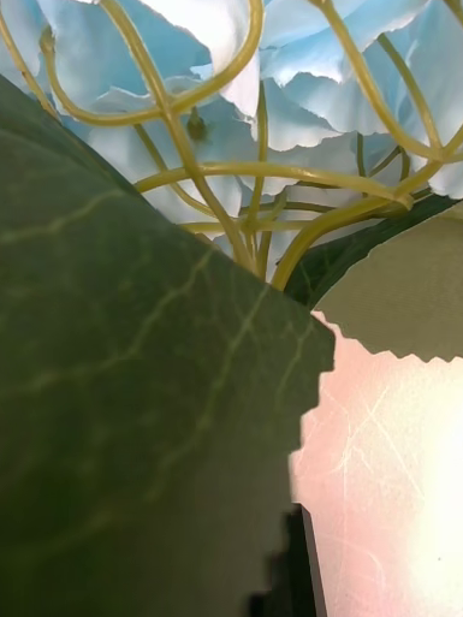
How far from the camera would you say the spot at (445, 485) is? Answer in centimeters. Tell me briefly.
Its depth is about 12.7 cm.
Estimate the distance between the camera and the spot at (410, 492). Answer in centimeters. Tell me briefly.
Somewhere near 12.7 cm.
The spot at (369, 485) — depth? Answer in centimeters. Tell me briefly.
The spot at (369, 485) sits about 12.8 cm away.
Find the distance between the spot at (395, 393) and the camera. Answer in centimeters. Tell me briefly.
Somewhere near 13.1 cm.
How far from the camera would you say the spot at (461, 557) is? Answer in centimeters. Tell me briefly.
Depth: 12.5 cm.
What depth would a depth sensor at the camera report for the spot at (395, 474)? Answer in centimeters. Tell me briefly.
12.8 cm, roughly.
